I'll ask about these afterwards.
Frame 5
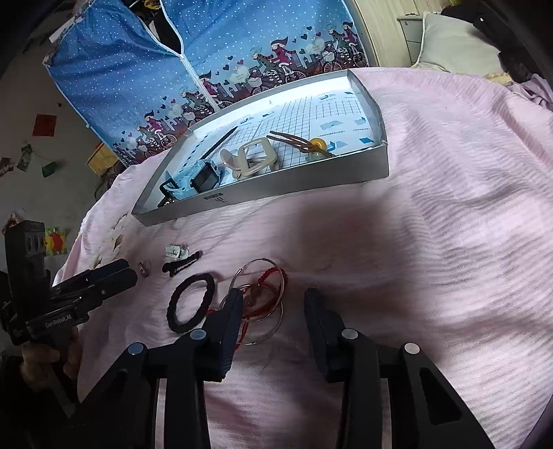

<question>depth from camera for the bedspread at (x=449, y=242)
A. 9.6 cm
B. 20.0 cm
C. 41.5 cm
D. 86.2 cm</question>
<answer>A</answer>
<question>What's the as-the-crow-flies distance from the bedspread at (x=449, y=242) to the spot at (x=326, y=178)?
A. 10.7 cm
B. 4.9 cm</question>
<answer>A</answer>
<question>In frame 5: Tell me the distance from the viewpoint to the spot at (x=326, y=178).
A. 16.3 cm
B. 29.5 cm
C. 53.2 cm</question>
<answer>A</answer>
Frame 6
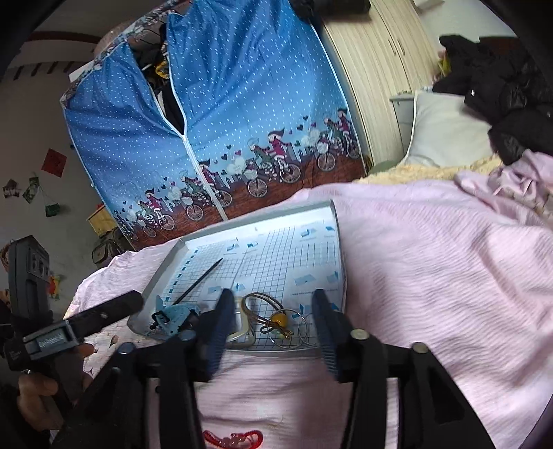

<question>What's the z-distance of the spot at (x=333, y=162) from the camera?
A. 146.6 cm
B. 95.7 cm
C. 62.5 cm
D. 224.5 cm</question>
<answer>B</answer>
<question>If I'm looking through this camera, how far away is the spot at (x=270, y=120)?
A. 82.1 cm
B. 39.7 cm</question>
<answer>A</answer>
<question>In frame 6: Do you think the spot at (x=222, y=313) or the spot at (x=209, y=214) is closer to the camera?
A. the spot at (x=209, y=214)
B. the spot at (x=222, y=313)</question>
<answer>B</answer>
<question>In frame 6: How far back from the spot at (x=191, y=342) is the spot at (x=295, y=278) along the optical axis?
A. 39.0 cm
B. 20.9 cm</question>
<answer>B</answer>
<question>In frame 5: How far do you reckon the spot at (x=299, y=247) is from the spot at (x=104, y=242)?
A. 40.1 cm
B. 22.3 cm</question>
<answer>A</answer>
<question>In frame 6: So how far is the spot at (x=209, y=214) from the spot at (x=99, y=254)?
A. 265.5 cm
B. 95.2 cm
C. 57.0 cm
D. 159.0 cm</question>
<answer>B</answer>
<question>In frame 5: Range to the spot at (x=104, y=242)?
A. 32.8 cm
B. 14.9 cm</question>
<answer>A</answer>
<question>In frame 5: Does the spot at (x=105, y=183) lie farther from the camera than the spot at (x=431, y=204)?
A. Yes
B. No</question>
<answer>A</answer>
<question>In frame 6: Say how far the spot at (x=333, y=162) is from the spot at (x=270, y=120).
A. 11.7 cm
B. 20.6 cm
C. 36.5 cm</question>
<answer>C</answer>
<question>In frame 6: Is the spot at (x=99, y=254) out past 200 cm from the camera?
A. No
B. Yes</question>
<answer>A</answer>
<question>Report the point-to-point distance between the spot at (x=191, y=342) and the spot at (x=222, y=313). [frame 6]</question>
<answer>2.4 cm</answer>
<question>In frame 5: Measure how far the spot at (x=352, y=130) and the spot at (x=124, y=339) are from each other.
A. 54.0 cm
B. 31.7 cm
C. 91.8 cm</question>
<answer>B</answer>
